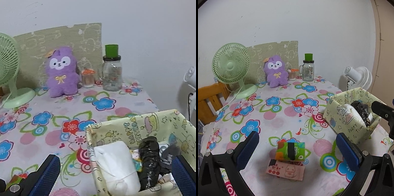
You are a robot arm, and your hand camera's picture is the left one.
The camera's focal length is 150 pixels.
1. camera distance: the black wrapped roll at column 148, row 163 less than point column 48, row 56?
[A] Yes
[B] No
A
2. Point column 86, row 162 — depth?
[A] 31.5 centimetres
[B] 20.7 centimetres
A
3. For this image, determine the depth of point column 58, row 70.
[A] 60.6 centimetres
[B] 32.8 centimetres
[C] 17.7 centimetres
A
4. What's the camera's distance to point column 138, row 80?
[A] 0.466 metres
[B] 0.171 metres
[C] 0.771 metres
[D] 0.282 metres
C
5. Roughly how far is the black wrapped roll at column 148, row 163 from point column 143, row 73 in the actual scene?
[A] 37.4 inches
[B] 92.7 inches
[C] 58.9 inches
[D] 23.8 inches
D
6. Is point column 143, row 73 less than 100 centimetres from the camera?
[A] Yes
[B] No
A
